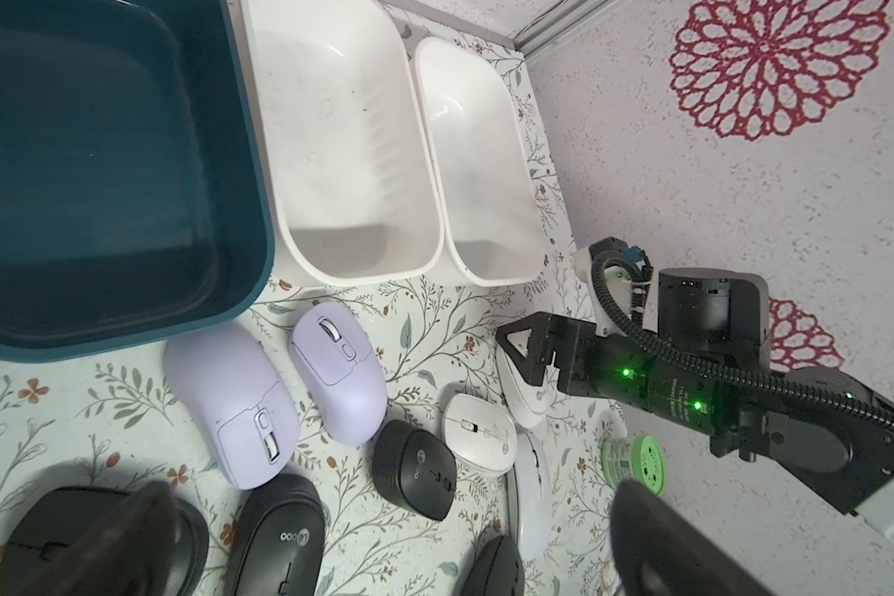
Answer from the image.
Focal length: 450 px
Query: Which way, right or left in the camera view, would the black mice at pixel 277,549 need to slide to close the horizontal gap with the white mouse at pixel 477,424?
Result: right
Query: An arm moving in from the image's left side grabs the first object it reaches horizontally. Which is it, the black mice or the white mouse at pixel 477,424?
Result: the black mice
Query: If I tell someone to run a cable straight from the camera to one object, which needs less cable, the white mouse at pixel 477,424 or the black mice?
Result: the black mice
